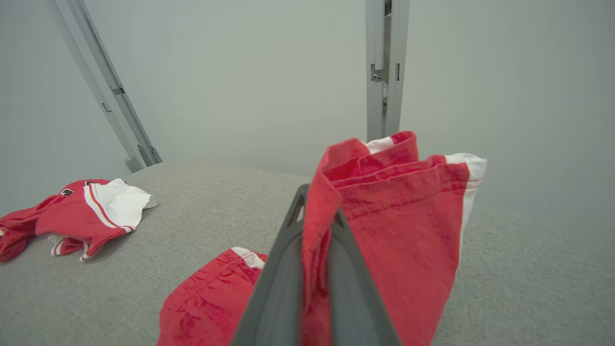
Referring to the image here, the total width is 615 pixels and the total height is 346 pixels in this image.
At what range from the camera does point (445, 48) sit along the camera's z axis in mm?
449

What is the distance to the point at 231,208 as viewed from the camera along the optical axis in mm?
350

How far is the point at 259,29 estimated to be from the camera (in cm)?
58.6

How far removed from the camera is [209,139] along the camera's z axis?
0.88 metres

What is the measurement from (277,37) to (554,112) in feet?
1.96

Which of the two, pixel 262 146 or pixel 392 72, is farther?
pixel 262 146

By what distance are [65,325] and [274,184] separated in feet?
0.96

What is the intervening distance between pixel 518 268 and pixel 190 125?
0.96m

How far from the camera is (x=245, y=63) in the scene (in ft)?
2.14

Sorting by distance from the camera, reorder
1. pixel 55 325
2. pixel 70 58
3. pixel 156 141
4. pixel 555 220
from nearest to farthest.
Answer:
pixel 55 325, pixel 555 220, pixel 70 58, pixel 156 141

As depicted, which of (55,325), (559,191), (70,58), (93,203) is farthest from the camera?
(70,58)

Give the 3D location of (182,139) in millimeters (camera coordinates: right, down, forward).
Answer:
(-498, -131, 946)

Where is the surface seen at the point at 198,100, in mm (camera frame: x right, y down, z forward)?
(-368, -243, 800)

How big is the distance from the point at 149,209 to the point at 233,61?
47.1 cm

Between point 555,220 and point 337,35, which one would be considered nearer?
point 555,220

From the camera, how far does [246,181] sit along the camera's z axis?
0.42 meters

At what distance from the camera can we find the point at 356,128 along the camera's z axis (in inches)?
24.14

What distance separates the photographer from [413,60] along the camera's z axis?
483 millimetres

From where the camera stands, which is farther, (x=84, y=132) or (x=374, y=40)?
(x=84, y=132)

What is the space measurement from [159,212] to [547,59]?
0.70m

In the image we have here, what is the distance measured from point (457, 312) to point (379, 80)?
0.47 m

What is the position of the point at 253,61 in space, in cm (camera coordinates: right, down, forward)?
(-14.3, -29.7, 63.7)

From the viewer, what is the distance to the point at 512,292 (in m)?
0.20
